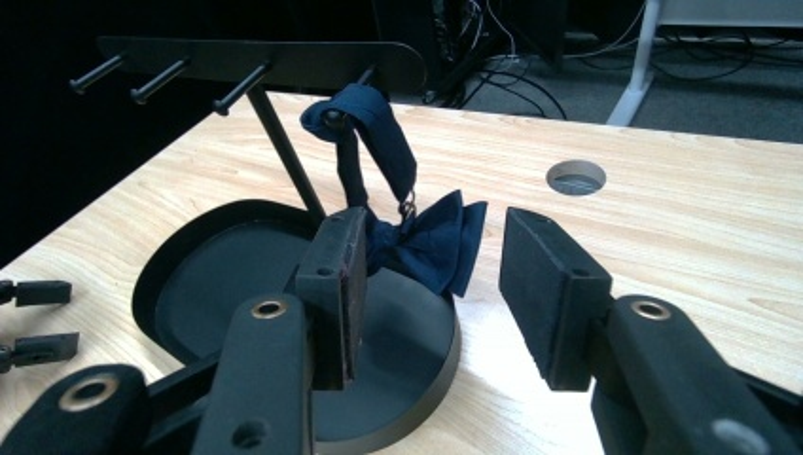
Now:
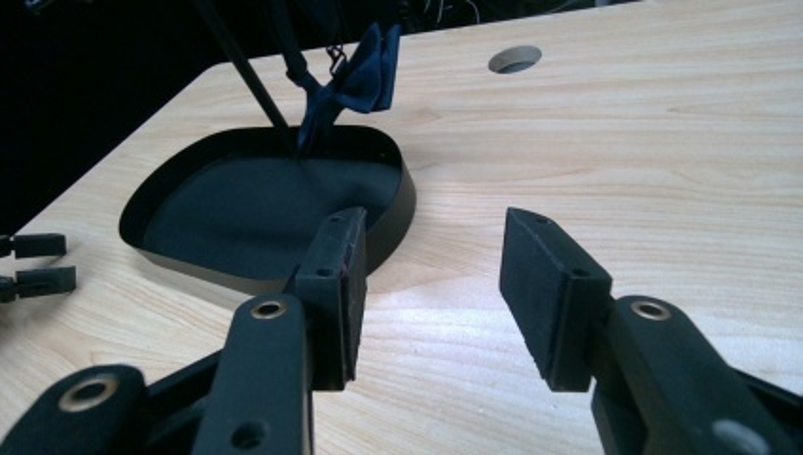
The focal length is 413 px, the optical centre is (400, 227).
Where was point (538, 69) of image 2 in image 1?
[601, 198]
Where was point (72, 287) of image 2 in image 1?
[73, 353]
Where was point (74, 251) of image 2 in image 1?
[78, 300]
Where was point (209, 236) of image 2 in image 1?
[227, 327]
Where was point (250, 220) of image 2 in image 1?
hidden
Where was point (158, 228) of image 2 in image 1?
[170, 299]
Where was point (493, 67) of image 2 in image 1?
[551, 179]
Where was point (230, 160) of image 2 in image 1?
[256, 227]
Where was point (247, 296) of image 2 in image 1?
hidden
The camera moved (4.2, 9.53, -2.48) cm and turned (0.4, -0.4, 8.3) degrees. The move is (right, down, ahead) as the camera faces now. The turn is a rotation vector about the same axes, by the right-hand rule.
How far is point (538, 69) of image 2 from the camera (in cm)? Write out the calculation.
In image 1: (601, 198)
Lens distortion: small
Without the rotation = (601, 198) rotated by (-0.4, 0.4, -8.3) degrees = (598, 172)
Shift in y = 172 - 69 = 103 px
Pixels from centre = 172 - 227 = -55 px
Depth = (focal length · move down - pixels from centre · move ahead) / shift = (413 · 9.53 - (-55) · (-2.48)) / 103 = (3935.89 - 136.4) / 103 = 3799.49 / 103 = 36.9 cm
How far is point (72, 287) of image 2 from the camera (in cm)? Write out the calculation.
In image 1: (73, 353)
Lens distortion: small
Without the rotation = (73, 353) rotated by (-0.4, 0.4, -8.3) degrees = (99, 401)
Shift in y = 401 - 287 = 114 px
Pixels from centre = 401 - 227 = 174 px
Depth = (focal length · move down - pixels from centre · move ahead) / shift = (413 · 9.53 - 174 · (-2.48)) / 114 = (3935.89 - (-431.52)) / 114 = 4367.41 / 114 = 38.3 cm
